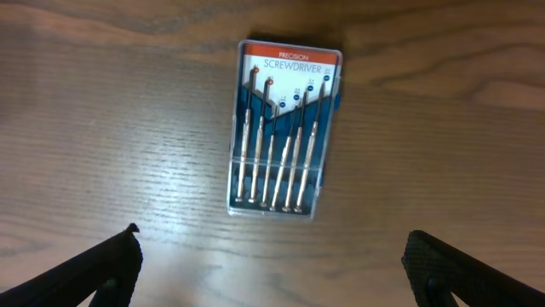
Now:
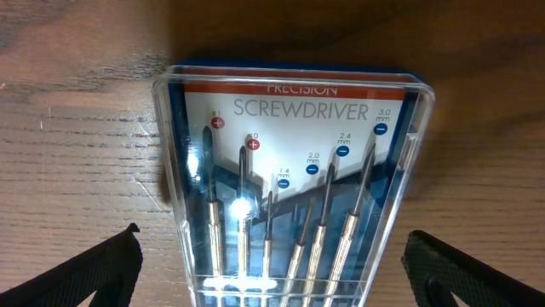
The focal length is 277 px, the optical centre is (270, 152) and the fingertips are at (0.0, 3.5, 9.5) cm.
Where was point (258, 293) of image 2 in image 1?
[265, 163]
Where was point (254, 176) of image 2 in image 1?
[269, 100]
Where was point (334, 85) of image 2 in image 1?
[307, 54]
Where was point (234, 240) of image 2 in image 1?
[256, 135]
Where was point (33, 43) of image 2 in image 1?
[184, 31]
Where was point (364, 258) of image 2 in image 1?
[321, 148]
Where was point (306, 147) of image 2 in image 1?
[294, 85]
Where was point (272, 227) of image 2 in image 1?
[276, 128]
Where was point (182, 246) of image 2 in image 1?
[231, 134]
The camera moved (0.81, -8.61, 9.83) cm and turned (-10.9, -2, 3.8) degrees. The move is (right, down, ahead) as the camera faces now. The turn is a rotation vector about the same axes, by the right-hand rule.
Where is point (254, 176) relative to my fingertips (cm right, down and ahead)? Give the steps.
Match in image 1: (269, 100)
Lens distortion: small
Without the rotation = (269, 100) rotated by (10.9, 2, -3.8) degrees = (273, 43)
Shift in y = 43 - 176 = -133 px
Pixels from centre = 43 - 152 = -109 px
Depth = (focal length × move down - pixels from centre × move ahead) / shift = (277 × (-8.61) - (-109) × 9.83) / (-133) = (-2384.97 - (-1071.47)) / (-133) = -1313.5 / (-133) = 9.9 cm
Right of the camera = (x - centre x) × depth / focal length = (254 - 270) × 9.9 / 277 = -0.6 cm
Down from the camera = (y - centre y) × depth / focal length = (176 - 152) × 9.9 / 277 = 0.9 cm
From the fingertips = (right, down, depth) - fingertips = (-0.6, 0.9, 9.9) - (0.0, 3.5, 9.5) = (-0.6, -2.6, 0.4) cm
Between the fingers? no
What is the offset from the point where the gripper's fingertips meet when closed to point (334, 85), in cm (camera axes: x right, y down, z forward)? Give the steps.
Match in image 1: (307, 54)
Lens distortion: small
Without the rotation = (307, 54) rotated by (10.9, 2, -3.8) degrees = (312, -14)
Shift in y = -14 - 85 = -99 px
Pixels from centre = -14 - 152 = -166 px
Depth = (focal length × move down - pixels from centre × move ahead) / shift = (277 × (-8.61) - (-166) × 9.83) / (-99) = (-2384.97 - (-1631.78)) / (-99) = -753.19 / (-99) = 7.6 cm
Right of the camera = (x - centre x) × depth / focal length = (334 - 270) × 7.6 / 277 = 1.8 cm
Down from the camera = (y - centre y) × depth / focal length = (85 - 152) × 7.6 / 277 = -1.8 cm
From the fingertips = (right, down, depth) - fingertips = (1.8, -1.8, 7.6) - (0.0, 3.5, 9.5) = (1.8, -5.3, -1.9) cm
Between the fingers? no
